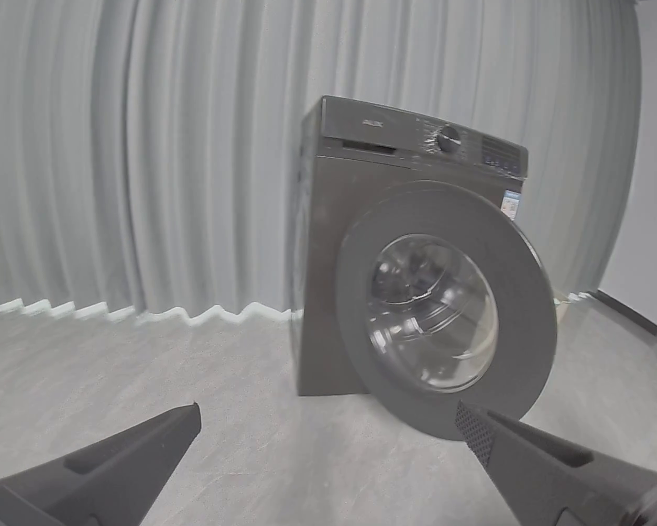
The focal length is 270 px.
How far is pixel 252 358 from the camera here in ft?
3.171

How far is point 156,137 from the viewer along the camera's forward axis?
870 millimetres

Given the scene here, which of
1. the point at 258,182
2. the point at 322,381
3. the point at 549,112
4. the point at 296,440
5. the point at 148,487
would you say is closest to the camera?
the point at 148,487

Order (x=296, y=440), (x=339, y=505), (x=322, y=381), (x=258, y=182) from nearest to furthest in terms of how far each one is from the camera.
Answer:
(x=339, y=505), (x=296, y=440), (x=322, y=381), (x=258, y=182)

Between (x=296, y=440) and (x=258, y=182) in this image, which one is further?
(x=258, y=182)

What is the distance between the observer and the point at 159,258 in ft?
3.416

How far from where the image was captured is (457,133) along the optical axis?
565mm

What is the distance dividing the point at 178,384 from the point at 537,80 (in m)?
2.163

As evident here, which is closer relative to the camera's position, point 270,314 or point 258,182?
point 258,182

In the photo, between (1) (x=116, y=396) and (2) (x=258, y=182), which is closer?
(1) (x=116, y=396)

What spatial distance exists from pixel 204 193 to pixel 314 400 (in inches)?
34.29

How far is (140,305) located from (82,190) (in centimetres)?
55.1

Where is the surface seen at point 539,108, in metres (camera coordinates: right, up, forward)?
(1.158, 0.852, 1.147)

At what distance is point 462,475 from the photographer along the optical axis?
1.908 ft

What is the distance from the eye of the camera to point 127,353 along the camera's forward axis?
2.815 feet

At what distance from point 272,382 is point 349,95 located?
109.8cm

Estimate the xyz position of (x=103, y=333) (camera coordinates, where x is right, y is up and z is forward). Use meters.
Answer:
(-0.956, -0.298, 0.929)

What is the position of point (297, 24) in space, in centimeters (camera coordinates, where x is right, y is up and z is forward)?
(-10.8, 87.4, 79.9)

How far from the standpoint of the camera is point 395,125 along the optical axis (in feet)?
1.779

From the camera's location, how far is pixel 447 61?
1.004 m

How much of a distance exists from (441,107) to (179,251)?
4.291ft

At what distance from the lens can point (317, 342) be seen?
726 mm

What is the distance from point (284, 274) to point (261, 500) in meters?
0.845
